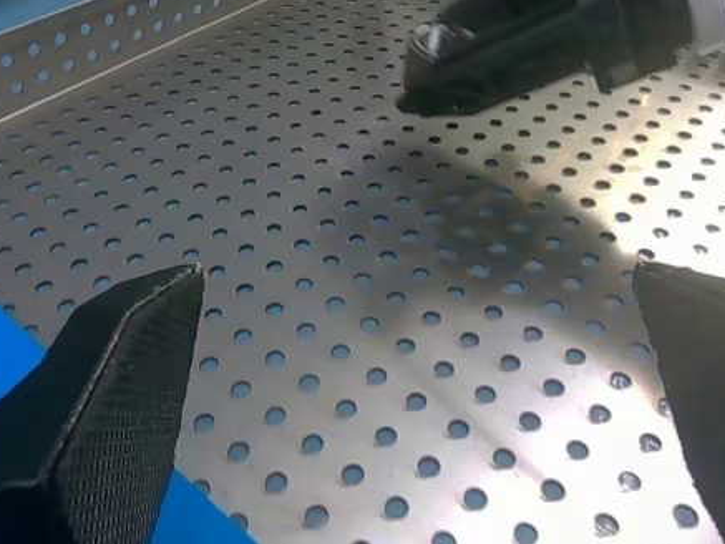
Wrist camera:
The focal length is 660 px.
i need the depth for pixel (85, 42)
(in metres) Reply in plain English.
Maybe 0.34 m.
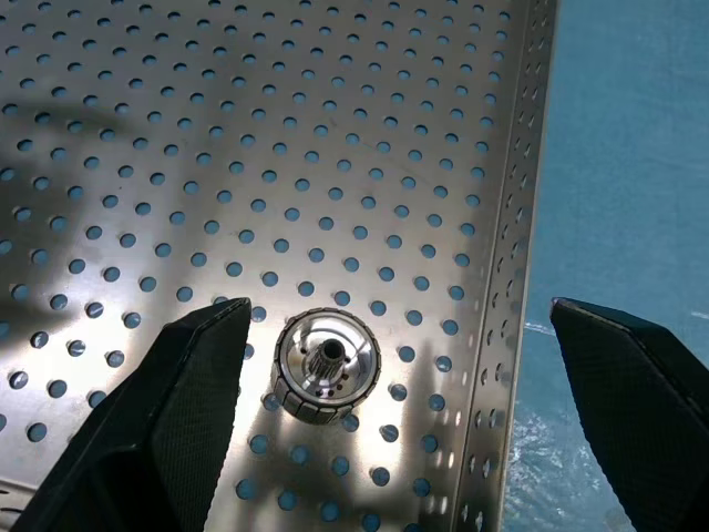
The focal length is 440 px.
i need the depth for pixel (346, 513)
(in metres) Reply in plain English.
Maybe 0.15 m.
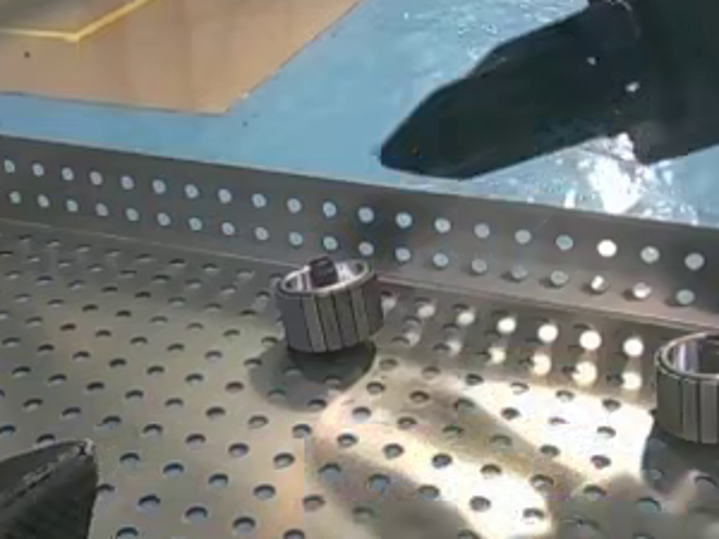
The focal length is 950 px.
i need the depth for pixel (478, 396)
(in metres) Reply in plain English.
Maybe 0.30 m.
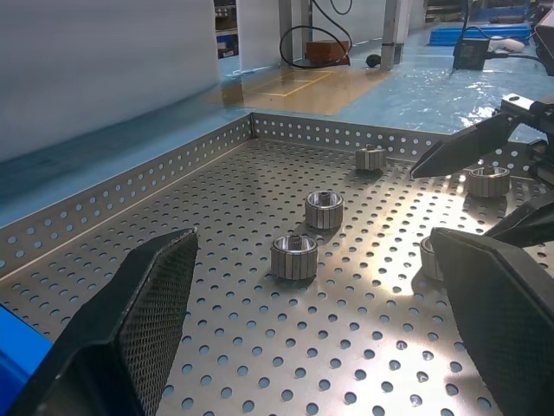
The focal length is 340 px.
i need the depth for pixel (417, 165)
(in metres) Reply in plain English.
Maybe 0.30 m.
